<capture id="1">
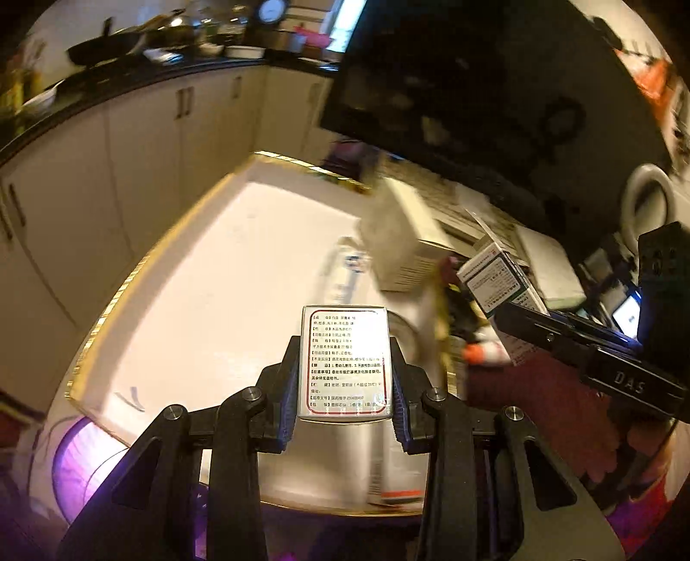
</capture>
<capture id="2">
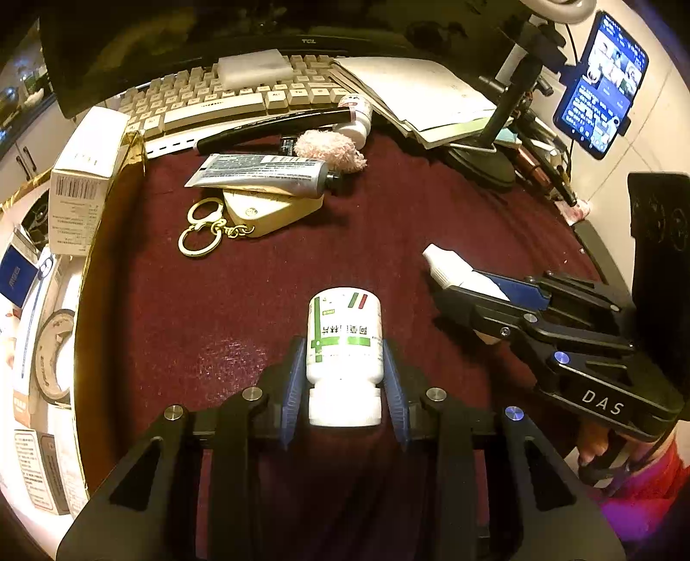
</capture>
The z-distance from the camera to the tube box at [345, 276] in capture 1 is 9.0 inches.
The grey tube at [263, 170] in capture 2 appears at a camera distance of 5.7 inches.
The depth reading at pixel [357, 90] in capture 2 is 9.0 inches.
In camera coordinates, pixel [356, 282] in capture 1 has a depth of 9.0 inches.
